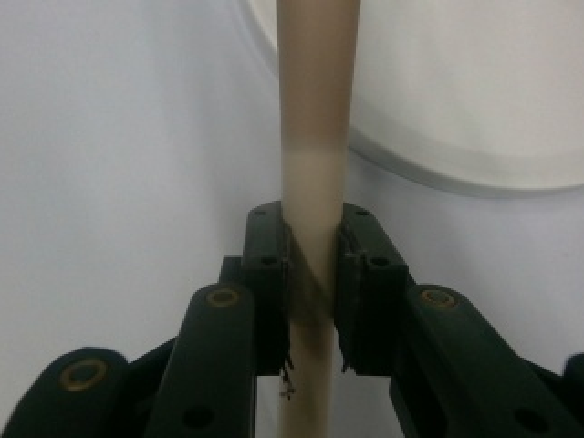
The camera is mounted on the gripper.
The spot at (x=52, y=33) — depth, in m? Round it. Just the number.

0.14

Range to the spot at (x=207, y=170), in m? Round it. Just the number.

0.14

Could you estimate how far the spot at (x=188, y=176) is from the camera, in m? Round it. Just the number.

0.14

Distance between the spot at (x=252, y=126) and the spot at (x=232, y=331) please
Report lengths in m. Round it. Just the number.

0.10

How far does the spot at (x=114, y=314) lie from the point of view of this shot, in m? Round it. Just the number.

0.13

